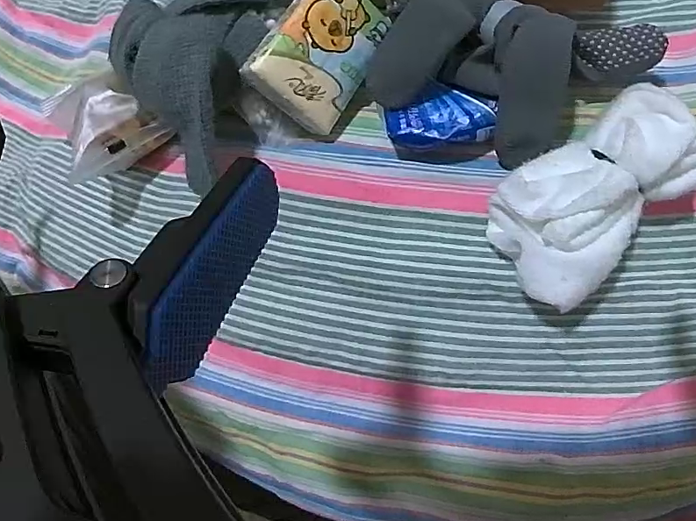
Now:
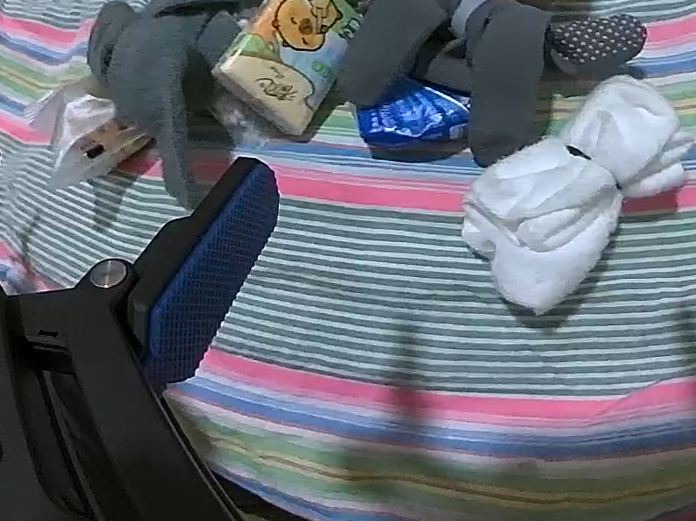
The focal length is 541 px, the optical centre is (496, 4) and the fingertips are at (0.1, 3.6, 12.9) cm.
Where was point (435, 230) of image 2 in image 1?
[460, 230]
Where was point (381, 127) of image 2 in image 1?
[409, 129]
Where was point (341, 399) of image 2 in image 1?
[361, 396]
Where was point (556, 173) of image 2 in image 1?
[582, 176]
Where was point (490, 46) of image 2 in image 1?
[517, 52]
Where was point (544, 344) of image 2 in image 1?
[565, 342]
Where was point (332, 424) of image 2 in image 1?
[351, 421]
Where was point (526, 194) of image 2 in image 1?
[552, 195]
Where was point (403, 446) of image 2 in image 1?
[422, 443]
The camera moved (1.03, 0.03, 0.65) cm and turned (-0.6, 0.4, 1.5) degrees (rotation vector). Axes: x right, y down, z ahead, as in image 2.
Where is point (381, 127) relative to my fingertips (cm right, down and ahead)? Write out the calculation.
Match in image 1: (409, 129)
Lens distortion: small
With the camera's turn undone = (409, 129) rotated by (0.6, -0.4, -1.5) degrees = (409, 125)
Disparity in x = 409 - 381 = 28 px
Pixels from centre = 409 - 496 = -87 px
Depth = (focal length × move right - pixels from centre × move ahead) / disparity = (541 × 1.03 - (-87) × 0.65) / 28 = (557.23 - (-56.55)) / 28 = 613.78 / 28 = 21.9 cm
Right of the camera ≈ -4.8 cm
Down from the camera ≈ 5.2 cm
Offset = (right, down, depth) - fingertips = (-4.8, 5.2, 21.9) - (0.1, 3.6, 12.9) = (-4.9, 1.6, 9.0) cm
Would closing now pinch that exact spot? no
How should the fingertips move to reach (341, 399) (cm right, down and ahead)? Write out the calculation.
Match in image 1: (361, 396)
Lens distortion: too large to triangulate
Depth by eye ≈ 16.7 cm
Right of the camera ≈ -6.2 cm
Down from the camera ≈ 15.8 cm
Offset = (right, down, depth) - fingertips = (-6.2, 15.8, 16.7) - (0.1, 3.6, 12.9) = (-6.3, 12.2, 3.8) cm
Would closing now pinch that exact spot? no
